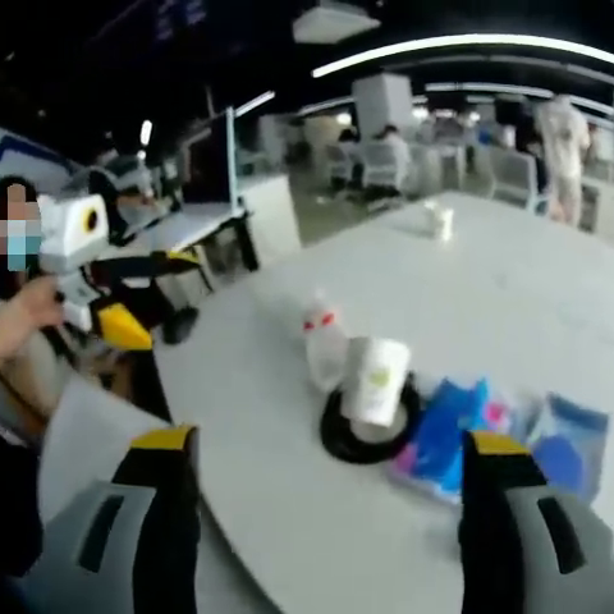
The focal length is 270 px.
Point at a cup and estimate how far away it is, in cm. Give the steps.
Location: (377, 363)
Opposite edges: (369, 422), (381, 339)
Span in pixels = √((381 - 369)² + (422 - 339)²) = 84 px
True span ≈ 8.1 cm
Distance from the camera = focal length · true span / span in pixels = 270 · 8.1 / 84 = 26.0 cm
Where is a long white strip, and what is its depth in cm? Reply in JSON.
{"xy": [266, 96], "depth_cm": 383.3}
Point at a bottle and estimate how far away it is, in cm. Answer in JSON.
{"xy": [326, 339], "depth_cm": 33.6}
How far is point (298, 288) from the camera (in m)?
0.54
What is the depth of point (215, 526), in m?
0.21
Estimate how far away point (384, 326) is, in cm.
40.8
